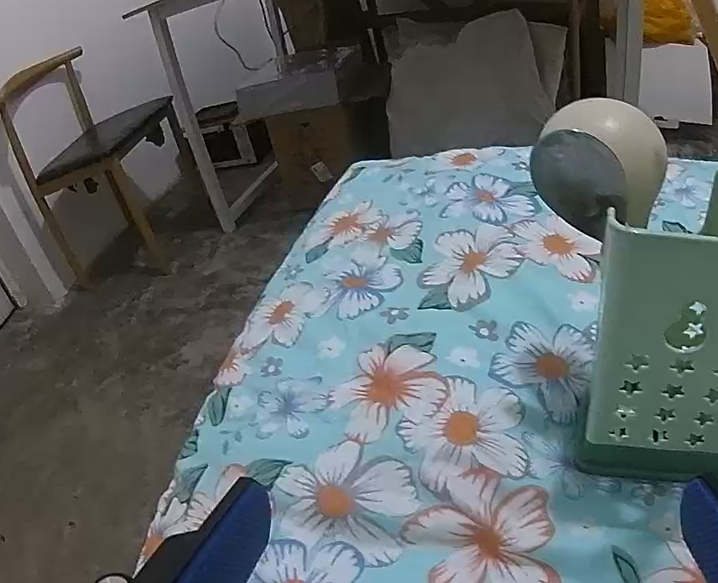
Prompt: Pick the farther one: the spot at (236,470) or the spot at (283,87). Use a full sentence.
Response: Comparing the spot at (236,470) with the spot at (283,87), the object at greater depth is the spot at (283,87).

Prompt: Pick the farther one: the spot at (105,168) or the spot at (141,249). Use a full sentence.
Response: Comparing the spot at (105,168) with the spot at (141,249), the object at greater depth is the spot at (141,249).

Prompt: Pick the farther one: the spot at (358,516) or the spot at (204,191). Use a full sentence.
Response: Comparing the spot at (358,516) with the spot at (204,191), the object at greater depth is the spot at (204,191).

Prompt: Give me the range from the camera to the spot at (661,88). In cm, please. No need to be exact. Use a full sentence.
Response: In this image, the depth of the spot at (661,88) is roughly 141 centimeters.

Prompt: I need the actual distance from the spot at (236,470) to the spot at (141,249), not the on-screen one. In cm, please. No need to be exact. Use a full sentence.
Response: A string stretched from the spot at (236,470) to the spot at (141,249) would measure 154 centimeters.

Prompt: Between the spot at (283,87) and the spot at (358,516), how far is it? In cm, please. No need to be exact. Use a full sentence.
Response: Measured point to point, the spot at (358,516) and the spot at (283,87) are 127 centimeters apart.

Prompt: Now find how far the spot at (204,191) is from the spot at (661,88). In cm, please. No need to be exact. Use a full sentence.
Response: Going straight from the spot at (661,88) to the spot at (204,191) covers 164 centimeters.

